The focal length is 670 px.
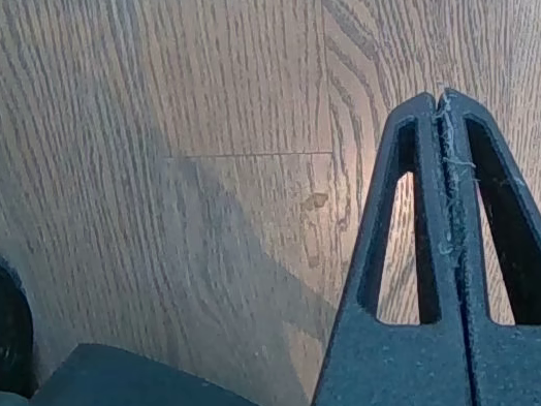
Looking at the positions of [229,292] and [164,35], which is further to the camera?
[229,292]

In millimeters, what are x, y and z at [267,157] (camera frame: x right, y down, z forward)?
(-1, -33, 488)

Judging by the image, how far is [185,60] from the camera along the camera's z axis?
463 millimetres

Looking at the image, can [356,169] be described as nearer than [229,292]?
Yes

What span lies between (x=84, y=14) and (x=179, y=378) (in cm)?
27.9

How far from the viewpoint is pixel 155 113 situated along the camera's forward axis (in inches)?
19.16

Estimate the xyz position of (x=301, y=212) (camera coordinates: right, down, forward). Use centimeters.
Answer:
(2.5, 0.7, 50.5)

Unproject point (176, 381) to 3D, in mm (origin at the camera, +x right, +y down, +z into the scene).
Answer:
(-69, 135, 539)

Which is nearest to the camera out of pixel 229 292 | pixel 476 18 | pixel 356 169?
pixel 476 18

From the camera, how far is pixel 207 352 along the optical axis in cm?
58.7

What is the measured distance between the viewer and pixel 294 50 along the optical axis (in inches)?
17.51

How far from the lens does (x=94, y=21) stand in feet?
1.51

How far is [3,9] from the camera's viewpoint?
0.47m

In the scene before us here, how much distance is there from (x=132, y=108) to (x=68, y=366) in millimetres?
192

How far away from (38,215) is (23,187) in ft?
0.08

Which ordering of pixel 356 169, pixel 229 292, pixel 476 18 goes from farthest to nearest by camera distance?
pixel 229 292
pixel 356 169
pixel 476 18

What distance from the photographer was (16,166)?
52.9 cm

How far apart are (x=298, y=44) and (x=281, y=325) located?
237 mm

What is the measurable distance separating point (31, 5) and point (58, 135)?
0.10 m

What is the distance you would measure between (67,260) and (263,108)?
0.21m

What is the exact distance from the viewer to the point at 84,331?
59.7cm

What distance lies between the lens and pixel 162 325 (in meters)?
0.58
